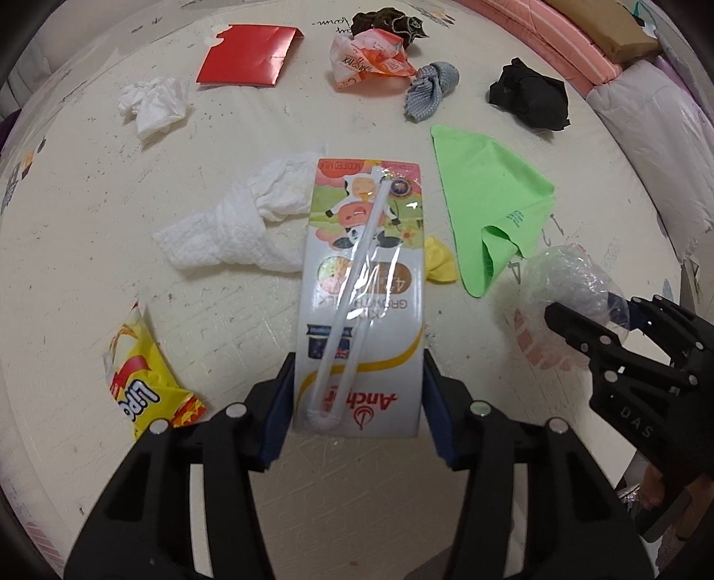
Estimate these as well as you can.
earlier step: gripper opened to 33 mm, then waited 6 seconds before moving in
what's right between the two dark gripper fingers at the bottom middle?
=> the anchor drink carton
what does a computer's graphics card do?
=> it handles drawing the images and video that show up on the screen.
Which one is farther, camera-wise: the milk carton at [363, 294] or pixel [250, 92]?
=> pixel [250, 92]
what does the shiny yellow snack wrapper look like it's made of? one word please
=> plastic
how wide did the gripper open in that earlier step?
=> the gripper opened to 33 mm.
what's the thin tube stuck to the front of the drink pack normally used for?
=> it's a straw, used for sipping the drink.
